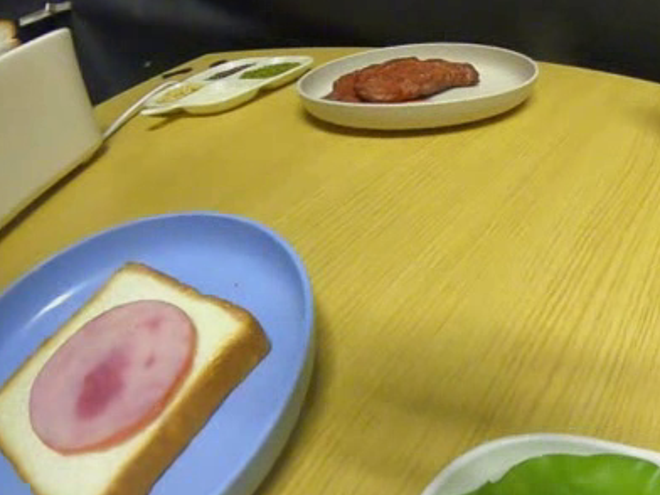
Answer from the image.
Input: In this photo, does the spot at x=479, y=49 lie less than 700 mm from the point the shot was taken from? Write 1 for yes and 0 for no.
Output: 1
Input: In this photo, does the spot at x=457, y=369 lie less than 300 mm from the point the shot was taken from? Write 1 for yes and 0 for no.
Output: 1
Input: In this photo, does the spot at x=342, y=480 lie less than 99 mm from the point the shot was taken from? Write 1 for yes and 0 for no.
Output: 0
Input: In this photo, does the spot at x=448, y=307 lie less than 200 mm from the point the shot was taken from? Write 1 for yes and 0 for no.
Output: 0
